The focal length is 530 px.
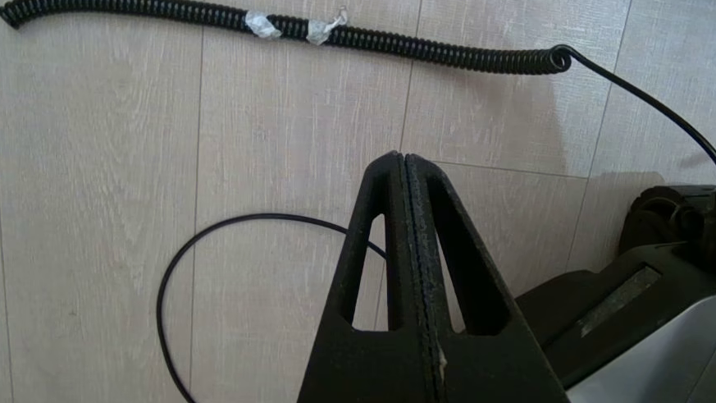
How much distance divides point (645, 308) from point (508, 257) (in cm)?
22.0

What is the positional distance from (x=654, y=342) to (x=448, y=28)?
330mm

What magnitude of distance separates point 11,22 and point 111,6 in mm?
96

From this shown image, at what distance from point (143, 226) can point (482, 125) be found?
0.369 m

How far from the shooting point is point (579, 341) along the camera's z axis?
0.387 meters

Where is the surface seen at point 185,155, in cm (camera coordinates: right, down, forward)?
(-17.6, -4.7, 54.5)

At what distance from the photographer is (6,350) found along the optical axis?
59.7cm

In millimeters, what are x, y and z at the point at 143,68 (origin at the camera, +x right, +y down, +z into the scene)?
(-210, -130, 520)

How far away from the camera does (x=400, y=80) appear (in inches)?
20.93

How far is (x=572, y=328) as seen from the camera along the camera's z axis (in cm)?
40.6

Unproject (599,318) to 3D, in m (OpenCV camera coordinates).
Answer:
(0.178, 0.086, 0.391)

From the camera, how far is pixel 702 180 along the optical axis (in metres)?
0.566

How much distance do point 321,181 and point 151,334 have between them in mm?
259

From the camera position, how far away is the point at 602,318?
1.278 feet

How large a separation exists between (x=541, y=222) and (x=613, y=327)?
0.212 metres

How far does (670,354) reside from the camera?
0.355 m

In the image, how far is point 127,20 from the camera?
50.7cm

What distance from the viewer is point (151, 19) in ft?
1.664
